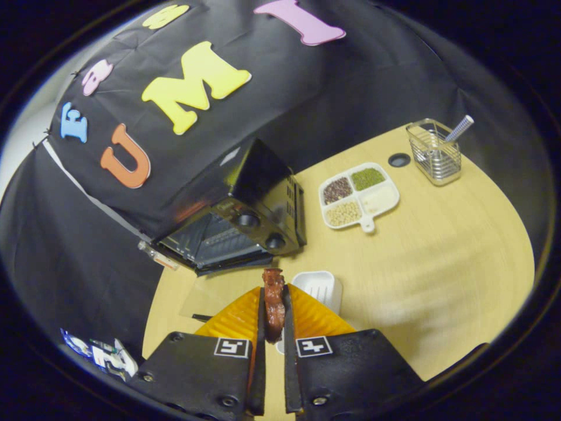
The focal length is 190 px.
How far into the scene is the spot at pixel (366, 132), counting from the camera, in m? The camera is 0.547 m from the spot at pixel (366, 132).
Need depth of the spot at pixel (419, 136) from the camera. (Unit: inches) Approximately 14.6 in.
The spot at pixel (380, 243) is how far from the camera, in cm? Roughly 28.1 cm.
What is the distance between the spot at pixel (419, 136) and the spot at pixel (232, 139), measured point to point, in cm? Close to 59.7 cm.
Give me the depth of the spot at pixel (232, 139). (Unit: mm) 591 mm from the camera.
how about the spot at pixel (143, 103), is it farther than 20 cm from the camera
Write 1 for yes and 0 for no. 1
